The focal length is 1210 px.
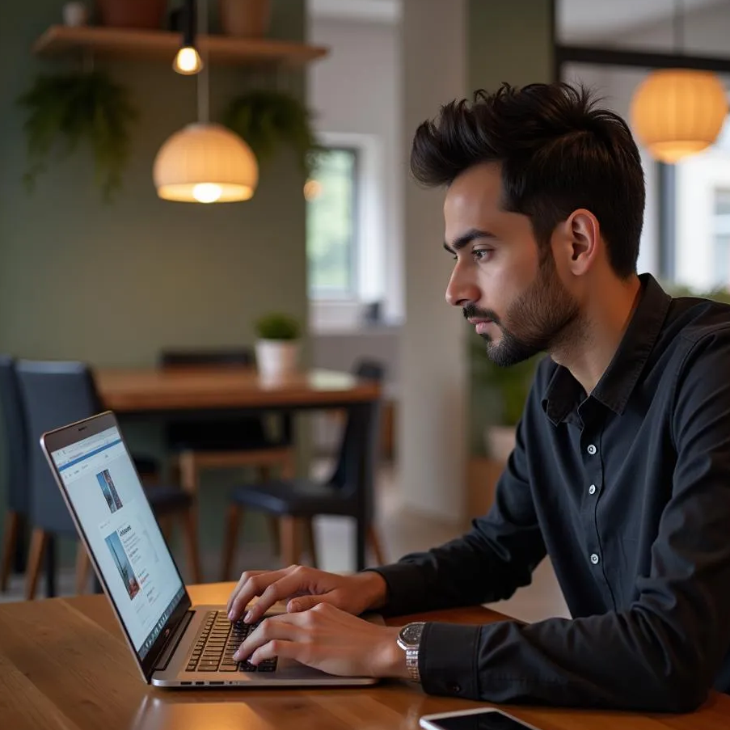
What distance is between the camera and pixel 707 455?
1194mm

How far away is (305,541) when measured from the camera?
15.6 feet

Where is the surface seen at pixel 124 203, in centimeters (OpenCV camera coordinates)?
(-99, -66, 499)

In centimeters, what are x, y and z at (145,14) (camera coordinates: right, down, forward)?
(-85, -135, 471)

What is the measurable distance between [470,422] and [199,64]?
2432 millimetres

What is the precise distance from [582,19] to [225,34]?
1.78 meters

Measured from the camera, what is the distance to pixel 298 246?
5257mm

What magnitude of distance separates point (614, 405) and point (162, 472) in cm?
379

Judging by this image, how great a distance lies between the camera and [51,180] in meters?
4.88

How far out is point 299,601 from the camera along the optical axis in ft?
4.35

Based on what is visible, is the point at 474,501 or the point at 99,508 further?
the point at 474,501

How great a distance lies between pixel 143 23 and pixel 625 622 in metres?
4.04

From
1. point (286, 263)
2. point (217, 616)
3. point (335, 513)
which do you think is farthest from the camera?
point (286, 263)

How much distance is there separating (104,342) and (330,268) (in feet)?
14.8

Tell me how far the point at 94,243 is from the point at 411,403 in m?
1.92

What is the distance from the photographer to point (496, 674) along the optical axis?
1.13 m

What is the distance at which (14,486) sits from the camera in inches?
171

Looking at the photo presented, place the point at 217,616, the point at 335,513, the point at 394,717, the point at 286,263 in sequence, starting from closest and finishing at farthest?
the point at 394,717 < the point at 217,616 < the point at 335,513 < the point at 286,263

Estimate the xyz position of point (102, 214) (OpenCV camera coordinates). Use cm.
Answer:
(-107, -61, 496)

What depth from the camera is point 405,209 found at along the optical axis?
6.04 m

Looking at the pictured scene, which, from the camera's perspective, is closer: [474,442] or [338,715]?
[338,715]

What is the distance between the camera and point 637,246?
1.46 metres

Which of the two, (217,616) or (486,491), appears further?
(486,491)
